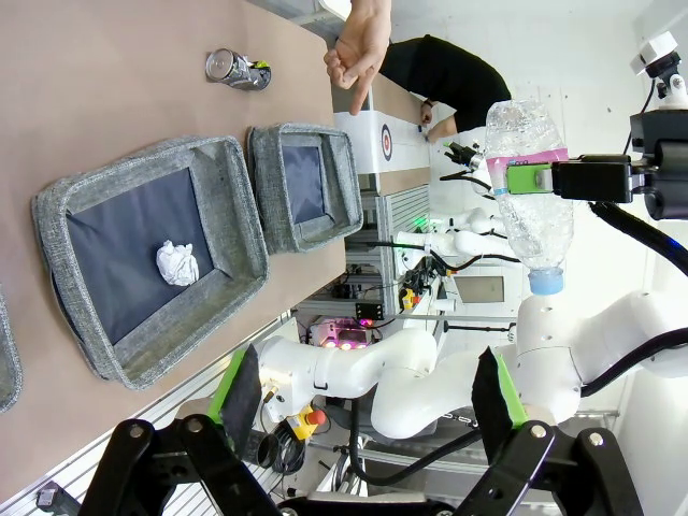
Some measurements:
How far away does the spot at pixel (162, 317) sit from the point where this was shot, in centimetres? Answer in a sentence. Seen from the camera, the spot at pixel (162, 317) lies at a depth of 52.0cm.
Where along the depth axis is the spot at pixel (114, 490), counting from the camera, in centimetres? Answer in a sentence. The spot at pixel (114, 490) has a depth from the camera of 7.3cm.
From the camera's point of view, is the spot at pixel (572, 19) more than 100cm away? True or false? True.
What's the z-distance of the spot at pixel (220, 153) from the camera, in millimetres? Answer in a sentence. In this image, the depth of the spot at pixel (220, 153) is roughly 567mm.
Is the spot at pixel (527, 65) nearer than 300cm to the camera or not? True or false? True.
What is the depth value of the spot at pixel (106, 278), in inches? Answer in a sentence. In camera coordinates, the spot at pixel (106, 278) has a depth of 17.1in.
